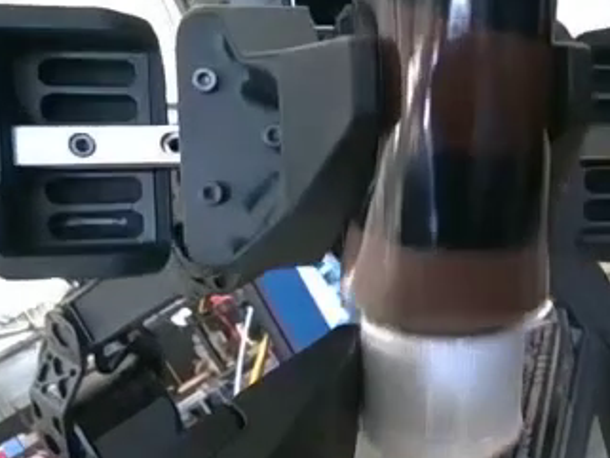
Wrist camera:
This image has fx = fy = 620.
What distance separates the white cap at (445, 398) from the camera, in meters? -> 0.085
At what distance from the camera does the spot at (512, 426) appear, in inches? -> 3.6
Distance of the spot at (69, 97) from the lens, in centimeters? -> 15.9
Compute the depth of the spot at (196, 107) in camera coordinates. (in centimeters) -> 14.0
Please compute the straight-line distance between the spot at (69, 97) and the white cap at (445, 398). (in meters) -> 0.119
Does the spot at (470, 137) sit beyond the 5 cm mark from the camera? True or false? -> true
